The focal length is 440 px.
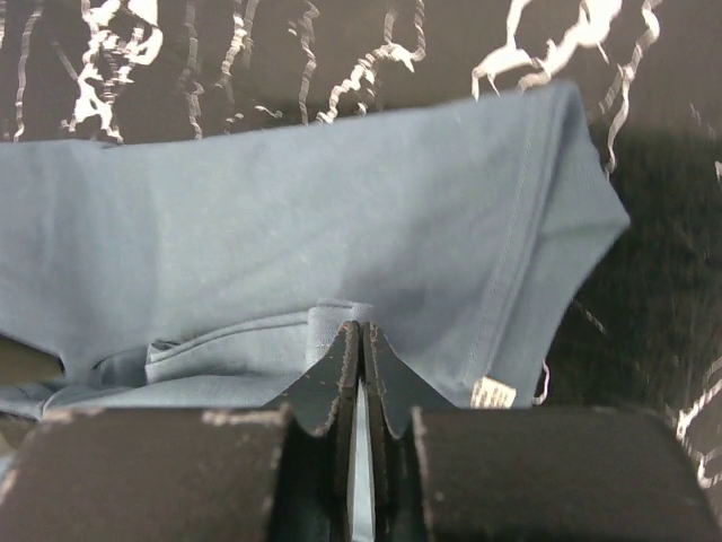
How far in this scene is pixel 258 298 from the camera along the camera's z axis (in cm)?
20.9

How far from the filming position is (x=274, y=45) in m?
0.207

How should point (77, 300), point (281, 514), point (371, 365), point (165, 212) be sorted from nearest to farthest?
point (281, 514) → point (371, 365) → point (165, 212) → point (77, 300)

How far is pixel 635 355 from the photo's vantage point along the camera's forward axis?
16.3 centimetres

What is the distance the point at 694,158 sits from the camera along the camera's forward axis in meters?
0.152

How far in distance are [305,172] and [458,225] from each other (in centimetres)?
7.1

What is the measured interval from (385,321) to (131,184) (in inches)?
5.96

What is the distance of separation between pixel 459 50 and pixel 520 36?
23mm

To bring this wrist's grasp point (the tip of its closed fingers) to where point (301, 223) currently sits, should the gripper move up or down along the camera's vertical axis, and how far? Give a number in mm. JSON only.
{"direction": "up", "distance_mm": 43}

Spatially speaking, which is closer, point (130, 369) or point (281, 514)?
point (281, 514)

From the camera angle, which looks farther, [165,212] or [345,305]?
[165,212]

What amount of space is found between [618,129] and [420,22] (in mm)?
90

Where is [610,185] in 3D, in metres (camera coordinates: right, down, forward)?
(0.087, -0.032, 0.156)

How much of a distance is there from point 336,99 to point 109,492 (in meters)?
0.192

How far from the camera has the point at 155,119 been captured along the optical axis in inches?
9.26

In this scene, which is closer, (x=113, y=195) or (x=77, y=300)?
(x=113, y=195)

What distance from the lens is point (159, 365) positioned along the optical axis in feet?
0.702

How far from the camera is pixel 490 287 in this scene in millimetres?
171

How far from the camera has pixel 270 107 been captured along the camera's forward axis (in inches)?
8.27

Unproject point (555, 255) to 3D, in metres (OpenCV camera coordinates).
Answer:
(0.073, -0.008, 0.168)

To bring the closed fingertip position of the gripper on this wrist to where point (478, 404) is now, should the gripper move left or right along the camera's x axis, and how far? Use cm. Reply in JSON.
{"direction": "right", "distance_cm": 4.5}

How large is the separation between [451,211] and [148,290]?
0.166 metres

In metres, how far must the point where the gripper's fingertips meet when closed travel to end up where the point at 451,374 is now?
0.045

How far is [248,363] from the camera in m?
0.203

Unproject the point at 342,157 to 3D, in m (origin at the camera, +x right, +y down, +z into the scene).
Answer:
(-0.010, -0.050, 0.185)

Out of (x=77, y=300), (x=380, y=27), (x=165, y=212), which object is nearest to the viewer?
(x=380, y=27)

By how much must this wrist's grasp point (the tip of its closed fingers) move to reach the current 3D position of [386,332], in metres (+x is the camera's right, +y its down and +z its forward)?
(0.010, 0.004, 0.032)
